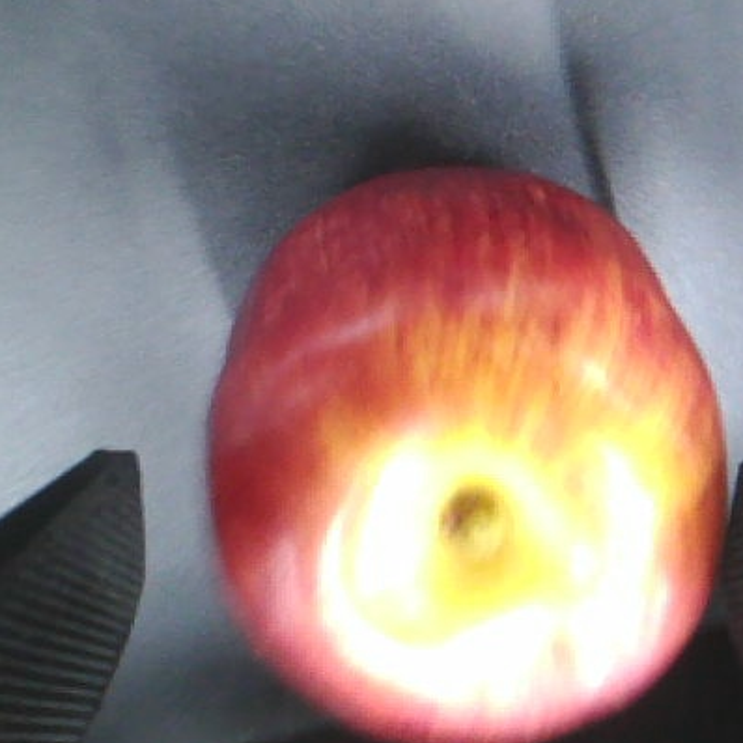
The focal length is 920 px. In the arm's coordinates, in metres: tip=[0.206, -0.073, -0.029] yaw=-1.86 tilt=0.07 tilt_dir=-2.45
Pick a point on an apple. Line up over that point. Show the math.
Apple: pixel (467, 456)
Going straight down, the gripper lands at: (447, 518)
Error right in the picture ≈ 0.001 m
Error up in the picture ≈ 0.015 m
Picture right, in the arm's axes = (cos(yaw), sin(yaw)) = (cos(-1.86), sin(-1.86)) = (-0.285, -0.958)
Picture up, in the arm's axes = (-sin(yaw), cos(yaw)) = (0.958, -0.285)
Move = error right * picture right + error up * picture up = 0.001 * (-0.285, -0.958) + 0.015 * (0.958, -0.285) = (0.014, -0.005) m
Target = tip + move = (0.206, -0.073) + (0.014, -0.005) = (0.220, -0.078) m
Distance to move = sqrt(0.014^2 + (-0.005)^2) = 0.015 m
Lined up before moving (within 0.02 m)? 0.015 < 0.02, so yes
